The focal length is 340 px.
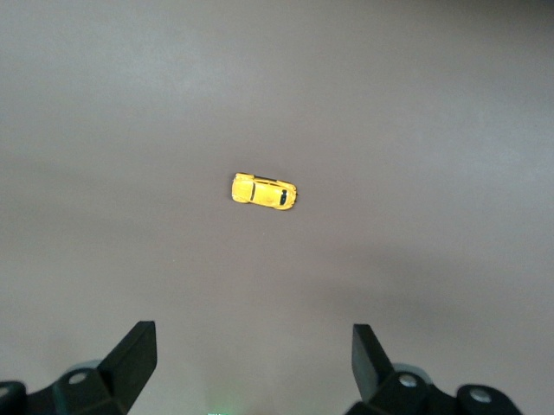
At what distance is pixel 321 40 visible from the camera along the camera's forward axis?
526 millimetres

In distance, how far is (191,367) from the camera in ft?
2.116

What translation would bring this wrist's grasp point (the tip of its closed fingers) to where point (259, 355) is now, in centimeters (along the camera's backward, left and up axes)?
(-47.1, 2.7, -22.0)

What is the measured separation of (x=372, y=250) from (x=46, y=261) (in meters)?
0.595

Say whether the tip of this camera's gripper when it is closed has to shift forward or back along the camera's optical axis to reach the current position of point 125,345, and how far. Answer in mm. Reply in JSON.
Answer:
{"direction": "back", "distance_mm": 38}

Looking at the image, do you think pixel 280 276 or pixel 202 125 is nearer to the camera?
pixel 202 125

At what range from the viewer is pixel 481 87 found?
0.530m

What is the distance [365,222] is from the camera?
57.9 centimetres

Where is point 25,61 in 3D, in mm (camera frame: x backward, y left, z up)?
(-548, 419, 243)

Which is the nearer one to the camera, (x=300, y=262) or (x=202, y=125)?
(x=202, y=125)

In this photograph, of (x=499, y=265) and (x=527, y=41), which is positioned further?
(x=499, y=265)

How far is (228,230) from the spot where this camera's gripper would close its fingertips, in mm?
434

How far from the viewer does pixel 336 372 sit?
0.635 meters

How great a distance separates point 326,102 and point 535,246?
17.30 inches

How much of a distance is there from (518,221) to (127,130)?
2.241 feet

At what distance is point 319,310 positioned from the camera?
612 millimetres

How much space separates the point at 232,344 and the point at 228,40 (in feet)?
1.759

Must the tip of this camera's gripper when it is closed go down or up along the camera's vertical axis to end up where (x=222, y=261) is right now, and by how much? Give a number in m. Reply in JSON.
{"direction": "down", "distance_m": 0.035}

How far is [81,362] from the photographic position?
25.59 inches

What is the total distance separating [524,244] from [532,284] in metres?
0.079

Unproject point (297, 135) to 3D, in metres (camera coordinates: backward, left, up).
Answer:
(-0.555, -0.030, 0.122)

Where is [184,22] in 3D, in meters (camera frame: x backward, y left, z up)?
(-0.529, 0.150, 0.298)

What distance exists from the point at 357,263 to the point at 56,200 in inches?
21.45

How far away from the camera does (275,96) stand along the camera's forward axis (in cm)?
54.4

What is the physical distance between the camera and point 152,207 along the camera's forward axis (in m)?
0.587
